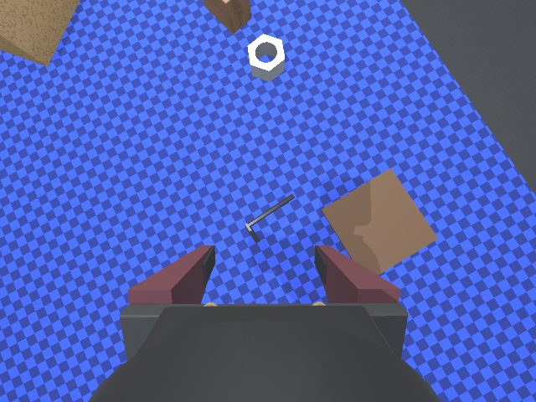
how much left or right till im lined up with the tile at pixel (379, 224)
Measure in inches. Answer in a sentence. The TCP must translate sideways to align with the tile at pixel (379, 224), by 4.0 inches right.
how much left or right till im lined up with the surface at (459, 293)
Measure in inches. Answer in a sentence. The TCP must translate sideways to align with the surface at (459, 293), by 6.7 inches right.
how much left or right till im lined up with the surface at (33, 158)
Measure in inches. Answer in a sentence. The TCP must translate sideways to align with the surface at (33, 158), by 9.0 inches left.
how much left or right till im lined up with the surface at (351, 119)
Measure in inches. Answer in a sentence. The TCP must translate sideways to align with the surface at (351, 119), by 3.3 inches right.
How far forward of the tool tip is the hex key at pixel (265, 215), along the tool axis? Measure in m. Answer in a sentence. Ignoring sideways offset, the hex key at pixel (265, 215) is ahead of the fingertips along the gripper's pointing direction by 0.076 metres.
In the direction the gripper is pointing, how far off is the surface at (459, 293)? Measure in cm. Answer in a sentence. In the pointing direction, the distance still to close between the jaws and the surface at (459, 293) is 4.9 centimetres.
